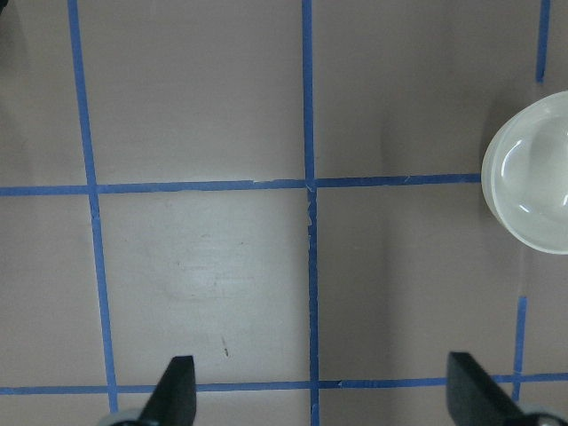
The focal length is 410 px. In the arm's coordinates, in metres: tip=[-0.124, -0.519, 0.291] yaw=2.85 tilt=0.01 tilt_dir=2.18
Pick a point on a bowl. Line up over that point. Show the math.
Bowl: pixel (525, 160)
Spot straight below the gripper: (298, 234)
Gap right in the image ~ 0.247 m
Gap up in the image ~ 0.077 m
Image right, in the arm's axes = (cos(yaw), sin(yaw)) = (cos(2.85), sin(2.85)) = (-0.958, 0.287)
Image up, in the arm's axes = (-sin(yaw), cos(yaw)) = (-0.287, -0.958)
Move = gap right * image right + gap up * image up = 0.247 * (-0.958, 0.287) + 0.077 * (-0.287, -0.958) = (-0.259, -0.003) m
Goal = tip + move = (-0.124, -0.519) + (-0.259, -0.003) = (-0.383, -0.522) m
Length of the move = sqrt((-0.259)**2 + (-0.003)**2) = 0.259 m
Lined up already (within 0.02 m)? 0.259 >= 0.02, so no
